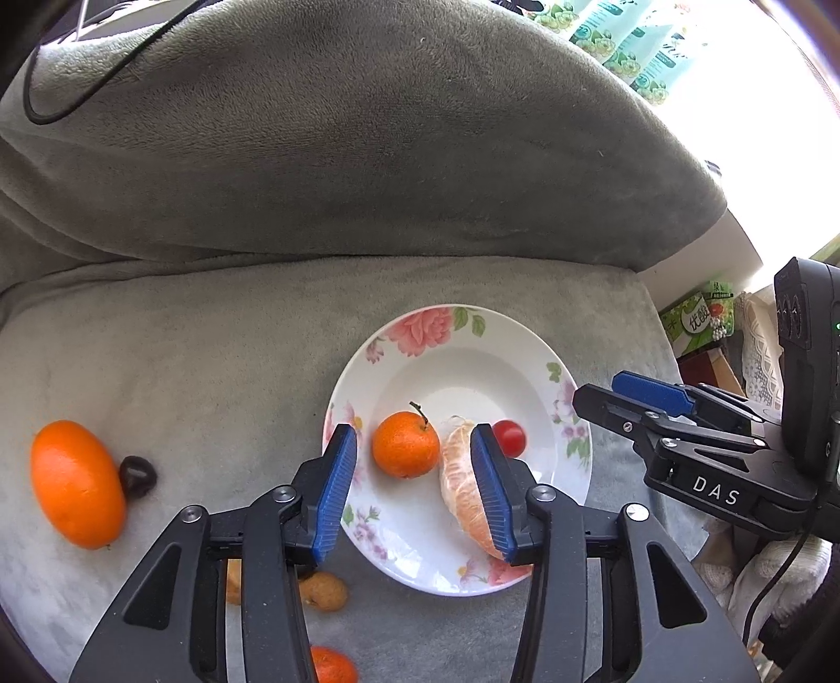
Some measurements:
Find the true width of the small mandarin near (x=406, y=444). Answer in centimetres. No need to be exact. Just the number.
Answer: 4
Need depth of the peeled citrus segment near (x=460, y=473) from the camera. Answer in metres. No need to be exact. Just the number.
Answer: 0.17
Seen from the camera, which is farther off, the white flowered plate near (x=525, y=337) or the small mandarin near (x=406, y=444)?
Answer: white flowered plate
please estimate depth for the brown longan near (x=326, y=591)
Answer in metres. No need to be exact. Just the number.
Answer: 0.13
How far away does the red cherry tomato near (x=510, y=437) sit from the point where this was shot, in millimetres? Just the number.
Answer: 190
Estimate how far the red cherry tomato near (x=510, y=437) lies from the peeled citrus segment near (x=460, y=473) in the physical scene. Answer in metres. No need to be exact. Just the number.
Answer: 0.04
